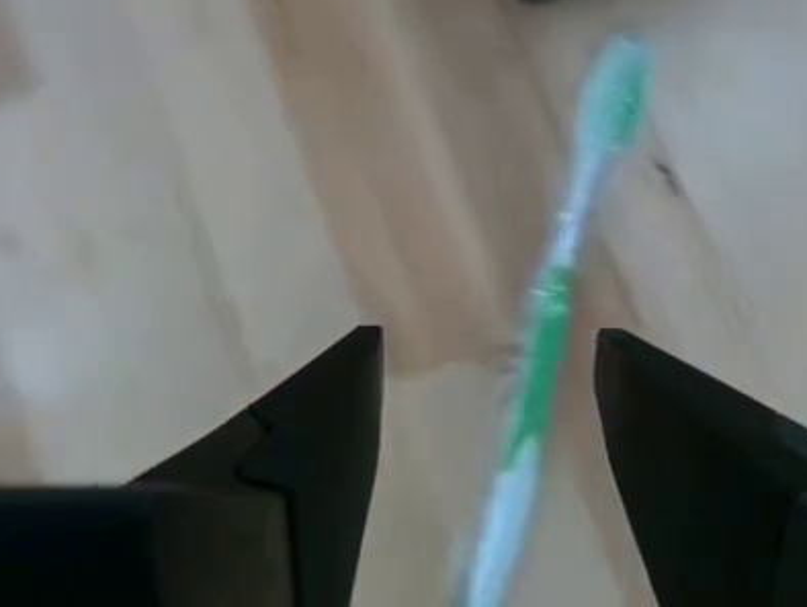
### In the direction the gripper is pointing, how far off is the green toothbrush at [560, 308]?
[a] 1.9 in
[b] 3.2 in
b

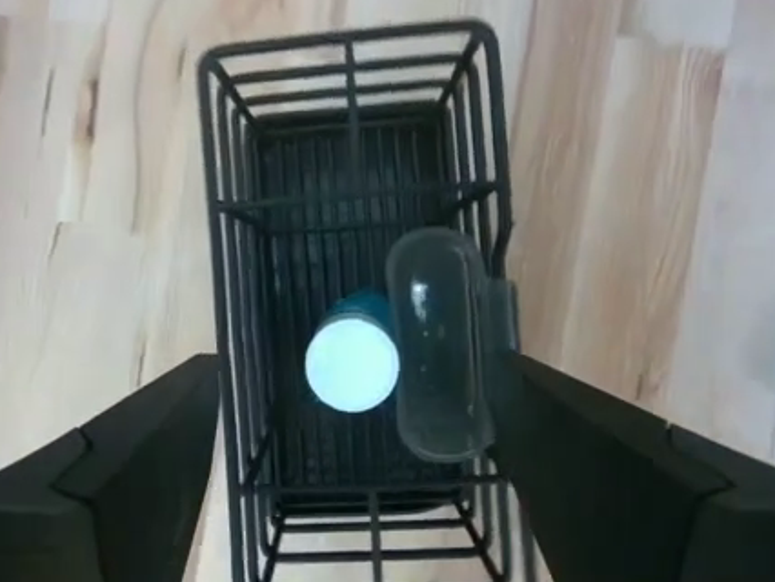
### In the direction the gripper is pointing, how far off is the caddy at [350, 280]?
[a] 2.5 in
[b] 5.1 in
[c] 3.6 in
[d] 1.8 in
b

